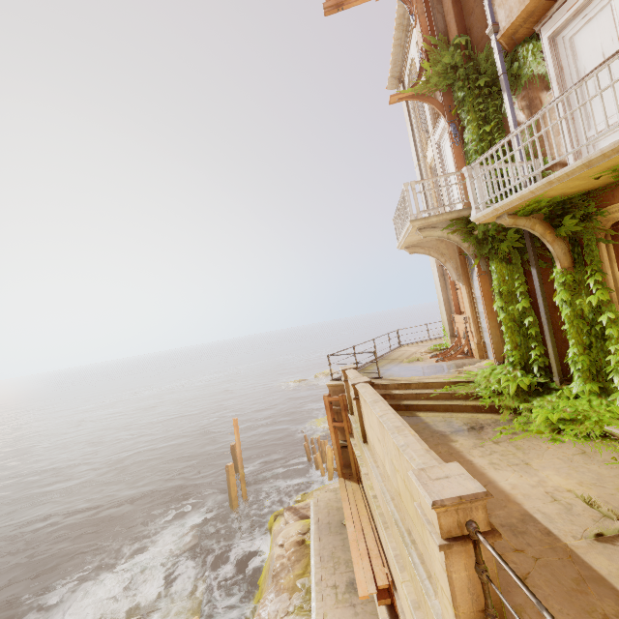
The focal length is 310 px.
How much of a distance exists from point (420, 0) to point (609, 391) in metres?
11.5

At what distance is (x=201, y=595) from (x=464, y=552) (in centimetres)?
1537

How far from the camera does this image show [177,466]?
29391mm

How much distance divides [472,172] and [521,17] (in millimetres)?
3155

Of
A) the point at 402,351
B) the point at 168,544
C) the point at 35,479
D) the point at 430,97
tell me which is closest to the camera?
the point at 430,97

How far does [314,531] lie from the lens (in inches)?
440

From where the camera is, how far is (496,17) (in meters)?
7.60

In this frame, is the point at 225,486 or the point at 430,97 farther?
the point at 225,486

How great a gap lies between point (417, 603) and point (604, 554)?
2444 millimetres

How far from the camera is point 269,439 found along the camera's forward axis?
32.2 m

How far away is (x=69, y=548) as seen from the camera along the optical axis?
19.4m

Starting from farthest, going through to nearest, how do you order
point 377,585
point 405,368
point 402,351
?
point 402,351
point 405,368
point 377,585

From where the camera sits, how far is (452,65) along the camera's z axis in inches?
343

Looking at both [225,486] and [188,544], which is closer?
[188,544]

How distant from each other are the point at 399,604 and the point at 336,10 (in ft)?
51.3

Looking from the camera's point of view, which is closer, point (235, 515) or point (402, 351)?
point (402, 351)

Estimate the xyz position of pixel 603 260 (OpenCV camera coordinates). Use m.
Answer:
(5.73, -0.95, 6.04)

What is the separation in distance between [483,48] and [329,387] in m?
11.0

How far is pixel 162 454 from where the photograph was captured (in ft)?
110

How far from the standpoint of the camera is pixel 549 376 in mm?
7430

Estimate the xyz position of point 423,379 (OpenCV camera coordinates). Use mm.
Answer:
(3500, 2159, 9531)

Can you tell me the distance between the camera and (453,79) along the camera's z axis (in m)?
8.68

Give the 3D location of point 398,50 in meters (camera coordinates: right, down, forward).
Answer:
(3.75, -10.85, 12.98)
